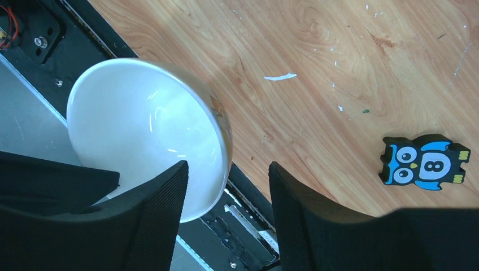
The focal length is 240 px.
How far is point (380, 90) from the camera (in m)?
0.240
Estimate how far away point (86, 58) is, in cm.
30.5
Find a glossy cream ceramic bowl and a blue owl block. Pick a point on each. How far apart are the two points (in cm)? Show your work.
Glossy cream ceramic bowl: at (147, 118), depth ≈ 18.1 cm
Blue owl block: at (423, 161), depth ≈ 23.5 cm
Gap across the image ≈ 25.2 cm
Depth gap = 23.5 - 18.1 = 5.4 cm
Total distance = √(gap across the image² + depth gap²) = √(25.2² + 5.4²) = 25.8 cm
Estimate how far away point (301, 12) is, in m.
0.234
